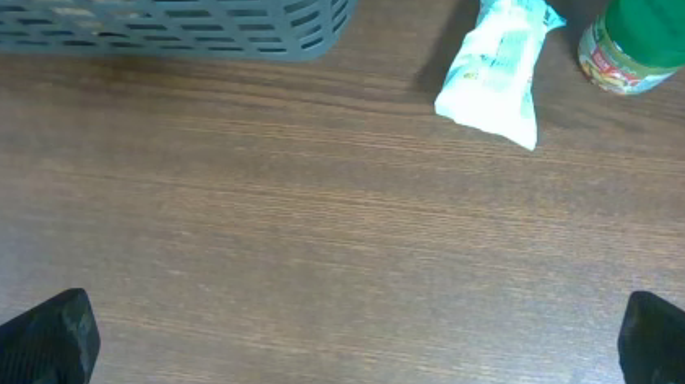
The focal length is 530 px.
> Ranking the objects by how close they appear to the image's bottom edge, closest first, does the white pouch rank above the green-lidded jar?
yes
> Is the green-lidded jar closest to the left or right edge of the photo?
right
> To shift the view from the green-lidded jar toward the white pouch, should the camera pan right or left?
left
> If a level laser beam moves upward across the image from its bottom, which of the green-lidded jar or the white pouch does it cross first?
the white pouch
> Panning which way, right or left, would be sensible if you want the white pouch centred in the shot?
right
